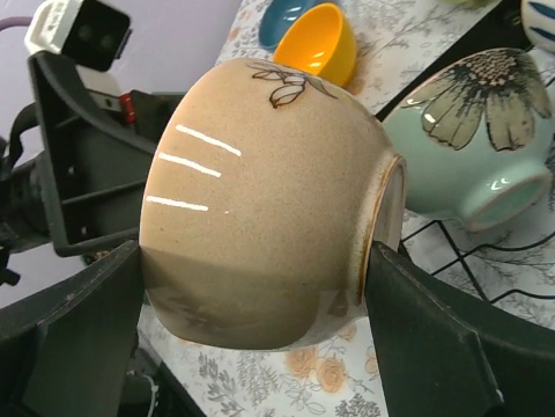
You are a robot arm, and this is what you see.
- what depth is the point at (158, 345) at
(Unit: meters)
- 0.616 m
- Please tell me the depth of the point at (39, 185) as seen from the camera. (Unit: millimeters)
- 262 mm
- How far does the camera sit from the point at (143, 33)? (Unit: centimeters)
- 77.6 cm
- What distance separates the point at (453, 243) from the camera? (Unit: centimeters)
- 32.7 cm
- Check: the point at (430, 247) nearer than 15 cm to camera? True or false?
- False
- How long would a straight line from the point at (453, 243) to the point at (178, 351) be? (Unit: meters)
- 0.383 m
